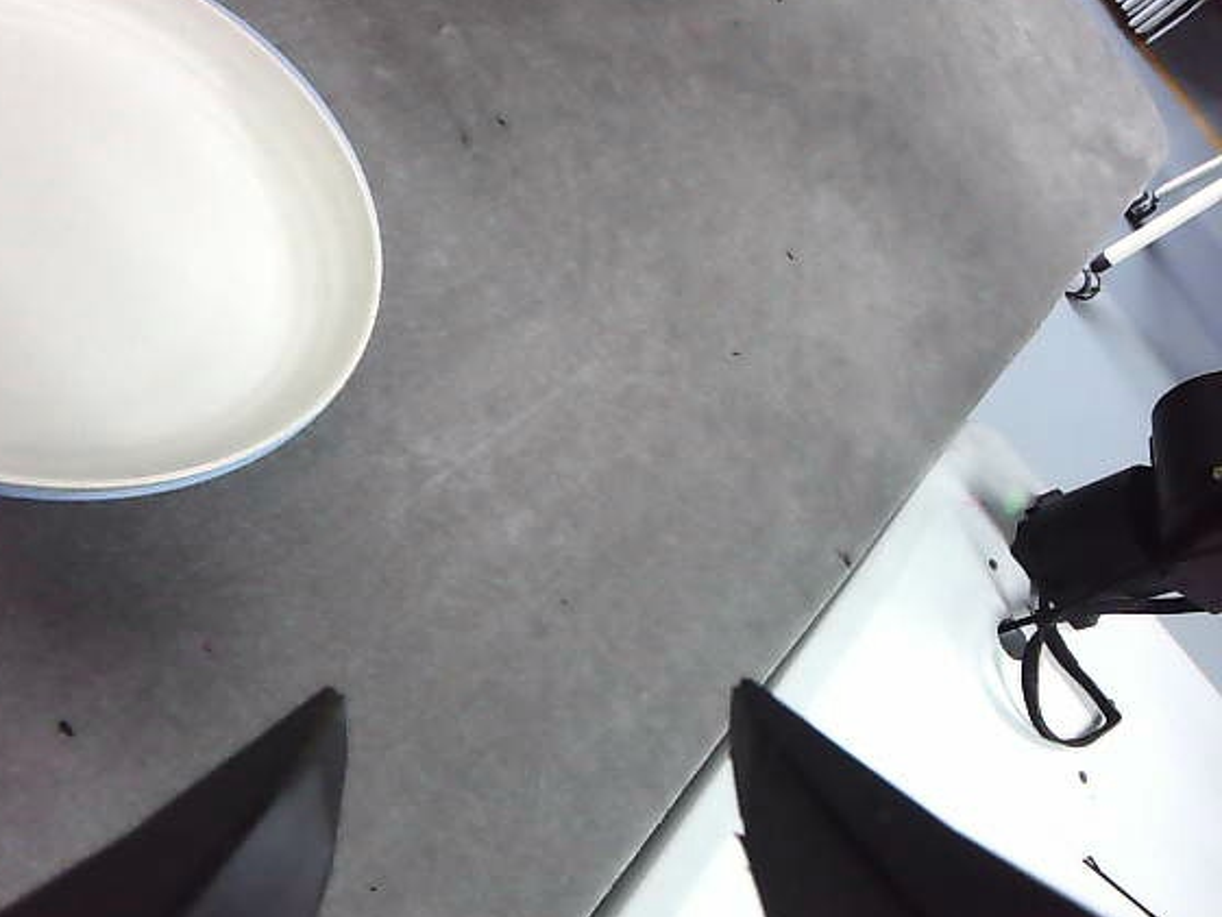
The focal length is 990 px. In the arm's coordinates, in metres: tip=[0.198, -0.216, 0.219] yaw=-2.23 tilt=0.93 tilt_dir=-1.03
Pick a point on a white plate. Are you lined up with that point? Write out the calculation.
White plate: pixel (105, 236)
Going straight down, the gripper lands at: (241, 880)
Offset right in the picture ≈ -0.073 m
Offset up in the picture ≈ 0.189 m
Picture right, in the arm's axes = (cos(yaw), sin(yaw)) = (cos(-2.23), sin(-2.23)) = (-0.612, -0.790)
Picture up, in the arm's axes = (-sin(yaw), cos(yaw)) = (0.790, -0.612)
Move = offset right × picture right + offset up × picture up = -0.073 × (-0.612, -0.790) + 0.189 × (0.790, -0.612) = (0.194, -0.058) m
Target = tip + move = (0.198, -0.216) + (0.194, -0.058) = (0.392, -0.274) m
Distance to move = √(0.194² + (-0.058)²) = 0.202 m
Lined up (within 0.02 m)? 0.202 ≥ 0.02, so no
